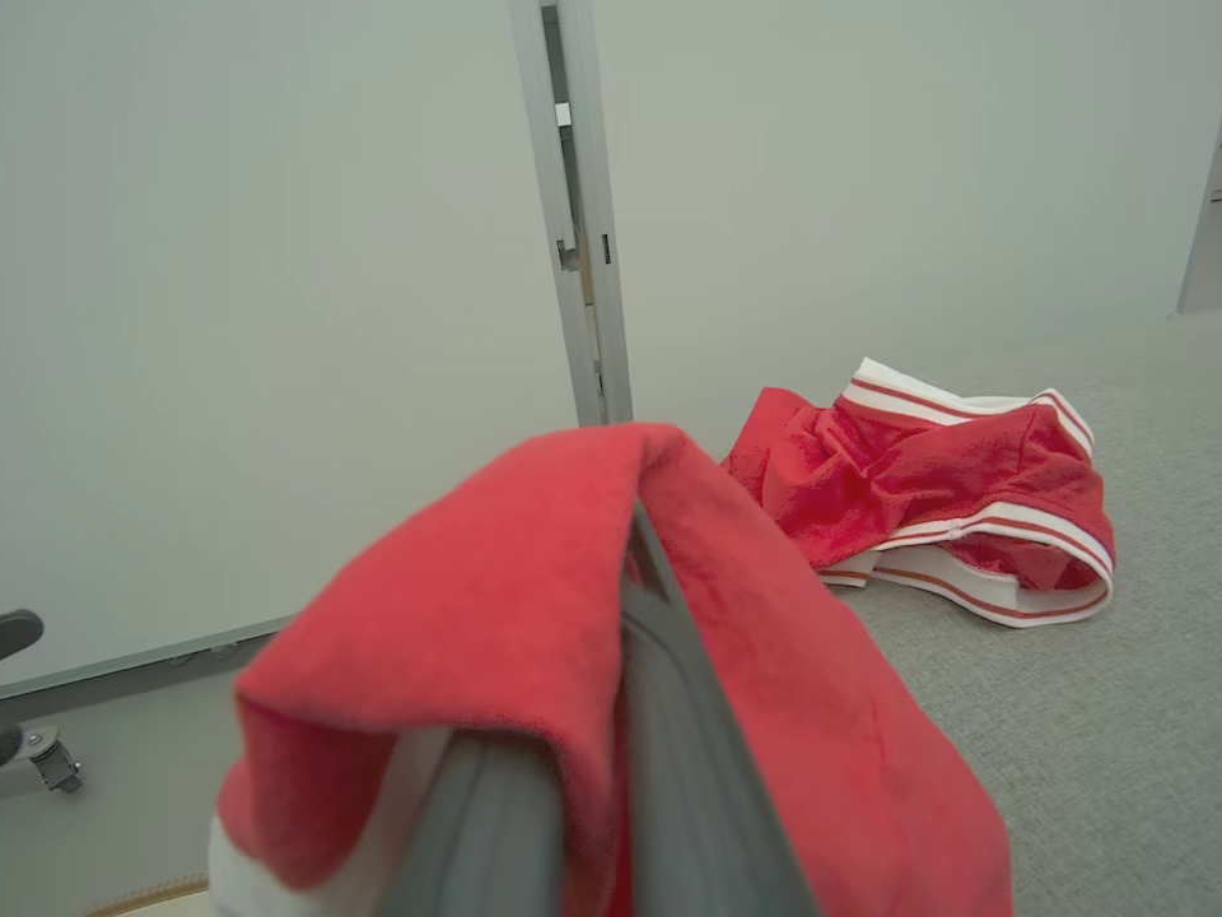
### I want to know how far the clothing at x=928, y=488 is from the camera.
From where the picture was taken, the clothing at x=928, y=488 is about 31.5 cm away.

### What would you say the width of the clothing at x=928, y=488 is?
The span of the clothing at x=928, y=488 from edge to edge is 10.4 cm.

